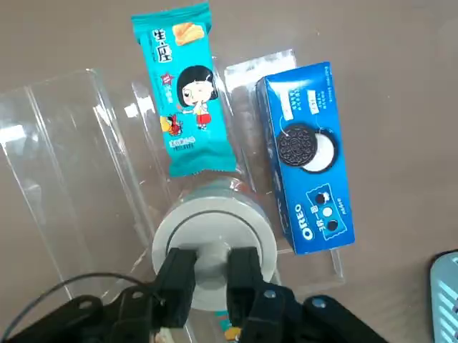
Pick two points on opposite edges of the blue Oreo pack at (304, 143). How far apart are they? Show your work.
Real span ~ 17.2 cm
Edge pixels: (291, 70), (325, 248)
Span in pixels = sqrt((325 - 291)**2 + (248 - 70)**2) = 181 px
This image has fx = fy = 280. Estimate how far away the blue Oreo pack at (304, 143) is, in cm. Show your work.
Distance = focal length * real span / span in pixels = 280 * 17.2 / 181 = 26.6 cm
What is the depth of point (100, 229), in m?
0.35
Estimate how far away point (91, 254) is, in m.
0.35
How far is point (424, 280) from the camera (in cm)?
38.3
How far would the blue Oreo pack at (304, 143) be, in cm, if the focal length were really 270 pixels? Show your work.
Distance = focal length * real span / span in pixels = 270 * 17.2 / 181 = 25.7 cm
